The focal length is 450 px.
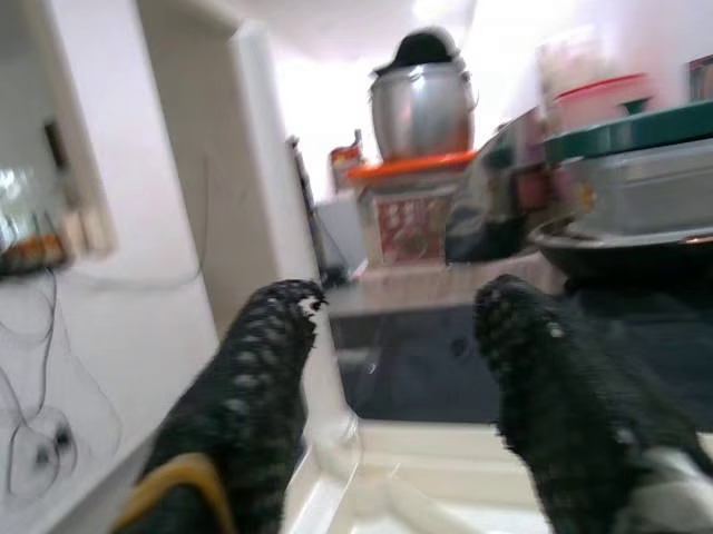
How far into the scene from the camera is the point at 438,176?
1078 mm

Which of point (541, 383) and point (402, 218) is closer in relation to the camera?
point (541, 383)

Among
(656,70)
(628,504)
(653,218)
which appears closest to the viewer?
(628,504)

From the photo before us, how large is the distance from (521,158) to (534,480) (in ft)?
3.61

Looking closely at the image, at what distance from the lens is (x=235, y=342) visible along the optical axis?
0.08m

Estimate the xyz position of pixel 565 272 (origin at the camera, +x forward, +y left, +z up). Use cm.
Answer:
(82.6, -38.0, -1.8)

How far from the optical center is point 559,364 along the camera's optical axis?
0.07 meters

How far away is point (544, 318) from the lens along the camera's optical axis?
78 millimetres

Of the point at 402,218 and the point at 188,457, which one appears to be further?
the point at 402,218

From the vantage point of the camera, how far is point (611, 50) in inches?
42.92

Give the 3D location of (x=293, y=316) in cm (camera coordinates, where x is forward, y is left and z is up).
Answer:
(8.6, 1.2, -1.0)

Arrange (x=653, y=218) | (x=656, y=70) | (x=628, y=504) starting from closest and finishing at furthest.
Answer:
(x=628, y=504)
(x=653, y=218)
(x=656, y=70)

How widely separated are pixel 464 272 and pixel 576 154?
1.275 feet

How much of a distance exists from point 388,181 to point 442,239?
19.5 cm

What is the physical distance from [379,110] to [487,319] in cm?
112.7

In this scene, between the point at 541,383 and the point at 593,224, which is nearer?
the point at 541,383

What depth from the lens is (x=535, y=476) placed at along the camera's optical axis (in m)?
0.08

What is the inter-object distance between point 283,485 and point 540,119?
3.842ft

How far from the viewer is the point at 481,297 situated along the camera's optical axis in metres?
0.10

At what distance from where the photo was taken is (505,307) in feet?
0.29

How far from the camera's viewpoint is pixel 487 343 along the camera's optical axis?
93 mm

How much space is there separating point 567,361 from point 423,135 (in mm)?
1087

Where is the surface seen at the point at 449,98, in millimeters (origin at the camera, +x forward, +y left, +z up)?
(1083, -219, 396)
